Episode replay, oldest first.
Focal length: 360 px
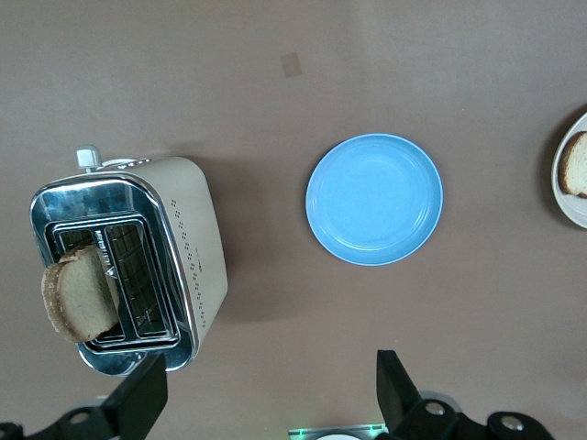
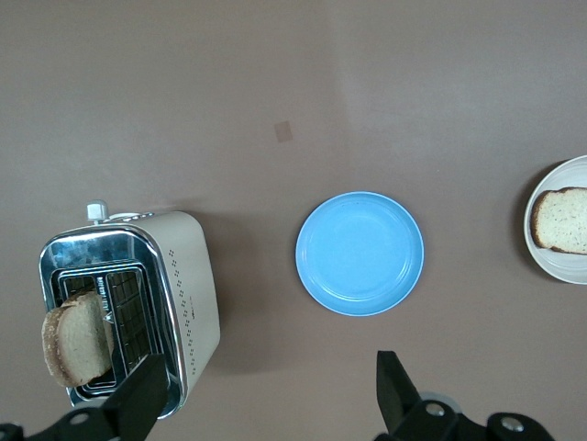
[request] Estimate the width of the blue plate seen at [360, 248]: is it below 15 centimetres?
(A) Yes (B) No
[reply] B
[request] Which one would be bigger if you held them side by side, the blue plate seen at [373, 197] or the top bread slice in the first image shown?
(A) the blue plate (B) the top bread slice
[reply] A
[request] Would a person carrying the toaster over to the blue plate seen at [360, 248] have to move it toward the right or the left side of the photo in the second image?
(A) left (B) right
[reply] B
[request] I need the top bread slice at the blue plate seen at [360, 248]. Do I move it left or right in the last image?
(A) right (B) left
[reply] B
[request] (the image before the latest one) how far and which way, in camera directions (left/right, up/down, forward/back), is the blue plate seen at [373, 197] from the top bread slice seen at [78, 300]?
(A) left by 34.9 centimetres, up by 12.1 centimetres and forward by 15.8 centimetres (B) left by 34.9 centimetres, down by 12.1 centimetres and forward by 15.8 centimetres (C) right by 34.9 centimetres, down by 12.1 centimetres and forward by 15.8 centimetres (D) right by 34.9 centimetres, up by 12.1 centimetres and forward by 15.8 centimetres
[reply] D
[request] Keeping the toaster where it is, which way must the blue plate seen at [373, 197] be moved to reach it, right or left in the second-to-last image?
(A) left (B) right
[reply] A
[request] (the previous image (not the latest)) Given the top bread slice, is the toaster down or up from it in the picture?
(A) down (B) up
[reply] B
